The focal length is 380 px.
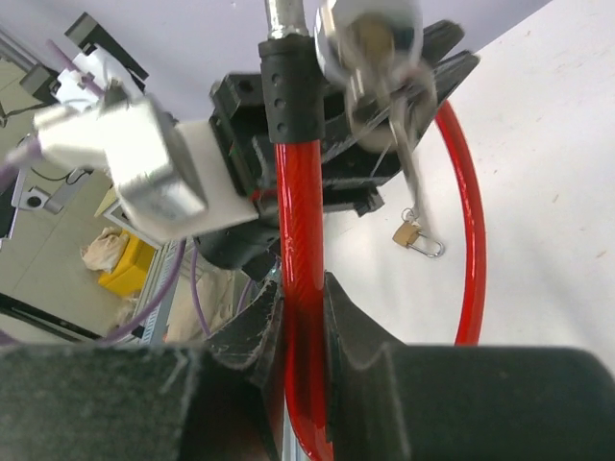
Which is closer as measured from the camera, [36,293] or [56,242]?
[36,293]

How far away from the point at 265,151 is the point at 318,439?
0.384ft

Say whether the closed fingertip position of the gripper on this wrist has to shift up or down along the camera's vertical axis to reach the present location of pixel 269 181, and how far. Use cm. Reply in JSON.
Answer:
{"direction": "up", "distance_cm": 4.2}

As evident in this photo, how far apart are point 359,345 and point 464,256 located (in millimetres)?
394

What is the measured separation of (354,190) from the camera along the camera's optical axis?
226 millimetres

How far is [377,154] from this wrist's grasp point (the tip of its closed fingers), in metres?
0.097

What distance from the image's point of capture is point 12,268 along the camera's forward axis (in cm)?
222.9

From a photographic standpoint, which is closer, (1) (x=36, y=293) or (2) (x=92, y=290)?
(1) (x=36, y=293)

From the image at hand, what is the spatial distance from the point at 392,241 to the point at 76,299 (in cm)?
260.7

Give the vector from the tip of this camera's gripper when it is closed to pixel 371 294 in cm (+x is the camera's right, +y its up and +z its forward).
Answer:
(8.3, -6.2, 33.8)

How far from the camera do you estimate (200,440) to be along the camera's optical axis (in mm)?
37

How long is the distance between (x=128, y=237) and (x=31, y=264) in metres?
0.605

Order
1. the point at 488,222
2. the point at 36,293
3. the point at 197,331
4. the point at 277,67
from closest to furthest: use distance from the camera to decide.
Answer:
the point at 277,67, the point at 488,222, the point at 197,331, the point at 36,293

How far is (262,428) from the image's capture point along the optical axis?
0.066m

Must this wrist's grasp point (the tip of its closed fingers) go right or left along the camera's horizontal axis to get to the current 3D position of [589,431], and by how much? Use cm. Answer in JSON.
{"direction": "right", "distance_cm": 2.4}

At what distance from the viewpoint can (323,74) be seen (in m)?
0.103

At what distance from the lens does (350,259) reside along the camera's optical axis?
550mm

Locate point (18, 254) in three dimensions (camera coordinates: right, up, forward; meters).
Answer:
(-1.792, -0.135, 2.285)

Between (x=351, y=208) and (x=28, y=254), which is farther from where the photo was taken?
(x=28, y=254)

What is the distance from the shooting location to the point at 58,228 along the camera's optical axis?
8.354 feet

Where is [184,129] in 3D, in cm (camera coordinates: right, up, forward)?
(-6.2, 5.2, 18.5)

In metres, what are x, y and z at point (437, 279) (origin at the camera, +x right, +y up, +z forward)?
(0.151, -0.054, 0.437)

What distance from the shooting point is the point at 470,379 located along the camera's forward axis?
3.3 cm

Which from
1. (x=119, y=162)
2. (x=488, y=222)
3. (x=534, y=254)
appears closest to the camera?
(x=119, y=162)

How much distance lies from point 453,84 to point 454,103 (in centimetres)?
46.2

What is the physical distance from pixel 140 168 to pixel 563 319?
0.362m

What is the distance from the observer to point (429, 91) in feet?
0.610
